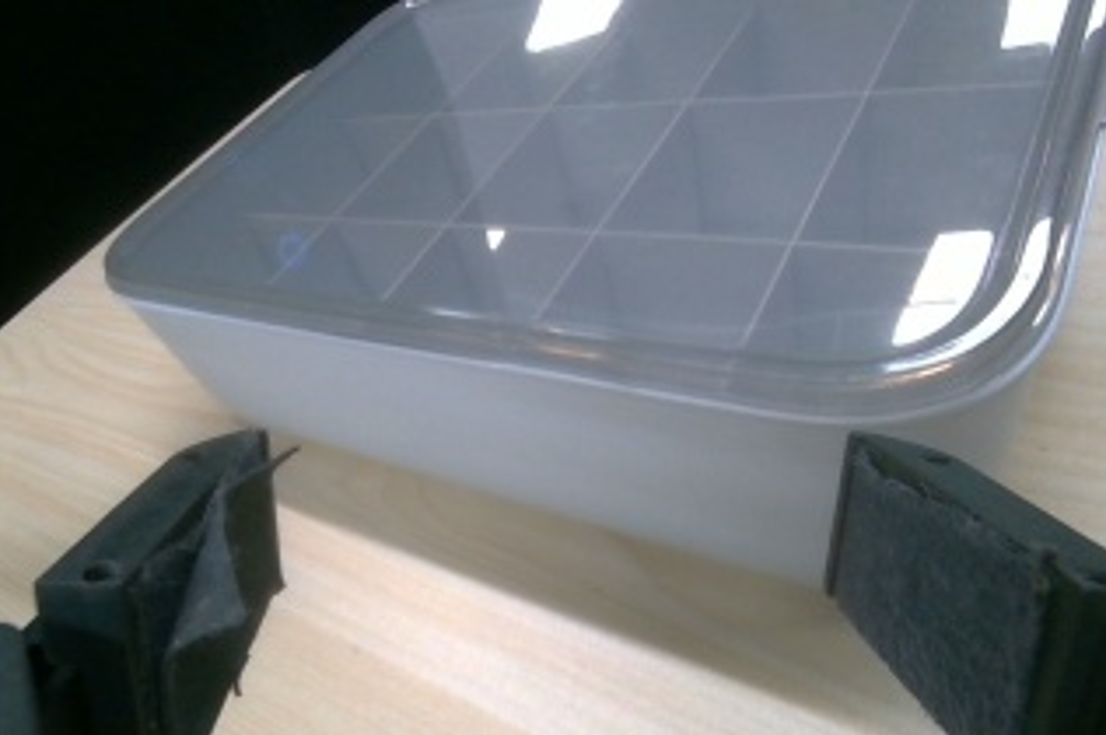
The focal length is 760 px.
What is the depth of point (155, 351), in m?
0.408
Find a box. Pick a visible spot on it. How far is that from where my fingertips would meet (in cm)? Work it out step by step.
Where the fingertips would meet: pixel (541, 463), depth: about 11.2 cm
Box: pixel (617, 229), depth: about 24.3 cm
Forward = object depth - fingertip depth = 24.3 - 11.2 = 13.1 cm
Right of the fingertips: about 3.5 cm
Down from the fingertips: about -6.7 cm
Straight-line distance = sqrt(forward^2 + right^2 + down^2) = sqrt(13.1^2 + 3.5^2 + (-6.7)^2) = 15.1 cm
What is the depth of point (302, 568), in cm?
27.5
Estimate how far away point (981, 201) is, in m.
0.192
